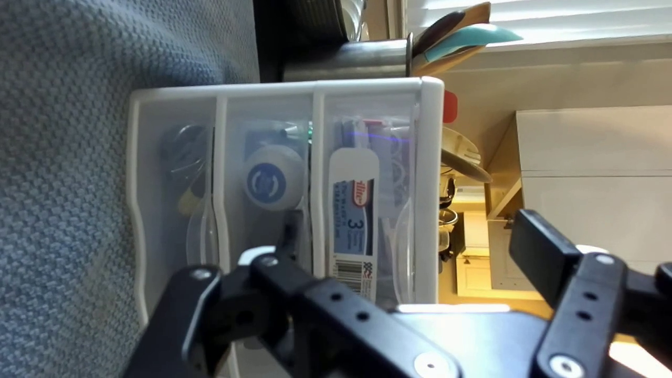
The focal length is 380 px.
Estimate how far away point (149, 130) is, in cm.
20.5
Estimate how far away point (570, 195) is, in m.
1.48
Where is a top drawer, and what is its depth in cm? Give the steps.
Position in the image: (581, 142)
Edge pixels: (593, 108), (594, 175)
Size in pixels = sqrt((594 - 593)**2 + (175 - 108)**2) = 67 px
Actual size ~ 26.3 cm
Depth = focal length * actual size / size in pixels = 380 * 26.3 / 67 = 149.2 cm
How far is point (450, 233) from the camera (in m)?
2.91
